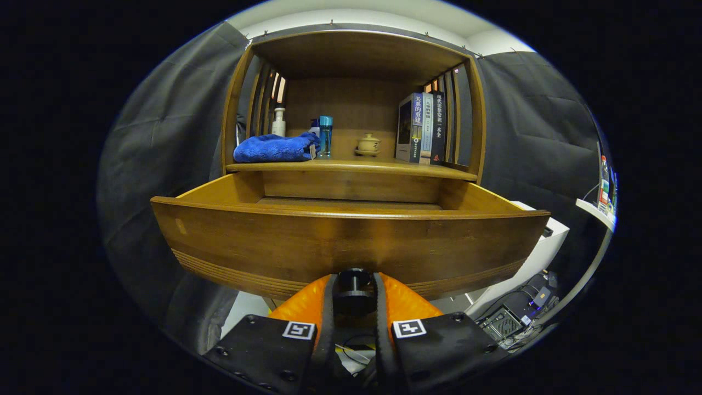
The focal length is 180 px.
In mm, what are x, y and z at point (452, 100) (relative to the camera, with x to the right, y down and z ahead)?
(292, -358, 387)

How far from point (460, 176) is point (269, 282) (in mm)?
387

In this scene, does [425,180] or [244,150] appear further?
[425,180]

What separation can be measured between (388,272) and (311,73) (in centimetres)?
73.2

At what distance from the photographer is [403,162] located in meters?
0.465

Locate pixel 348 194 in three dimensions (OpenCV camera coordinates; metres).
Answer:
(-0.015, -0.030, 0.458)

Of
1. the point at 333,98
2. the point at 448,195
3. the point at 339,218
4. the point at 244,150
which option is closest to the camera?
the point at 339,218

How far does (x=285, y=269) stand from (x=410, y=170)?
0.278m

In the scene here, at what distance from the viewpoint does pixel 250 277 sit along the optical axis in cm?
16.2

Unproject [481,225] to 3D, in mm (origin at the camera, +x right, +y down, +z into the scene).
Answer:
(125, 24, 143)

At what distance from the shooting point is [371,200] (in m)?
0.465

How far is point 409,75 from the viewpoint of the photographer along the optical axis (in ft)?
1.487

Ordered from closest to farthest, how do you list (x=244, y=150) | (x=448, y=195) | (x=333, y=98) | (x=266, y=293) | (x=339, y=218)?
(x=339, y=218), (x=266, y=293), (x=244, y=150), (x=448, y=195), (x=333, y=98)

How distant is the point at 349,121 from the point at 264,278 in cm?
64.0

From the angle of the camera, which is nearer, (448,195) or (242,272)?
(242,272)

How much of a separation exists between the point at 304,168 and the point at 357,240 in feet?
0.736

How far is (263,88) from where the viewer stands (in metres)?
0.373

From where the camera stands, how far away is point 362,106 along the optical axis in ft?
1.924

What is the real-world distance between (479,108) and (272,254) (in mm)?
488

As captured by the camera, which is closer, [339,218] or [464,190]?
[339,218]

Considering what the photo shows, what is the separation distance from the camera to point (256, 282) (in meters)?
0.162

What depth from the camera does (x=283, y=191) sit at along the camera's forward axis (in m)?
0.456

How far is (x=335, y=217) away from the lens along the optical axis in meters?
0.137
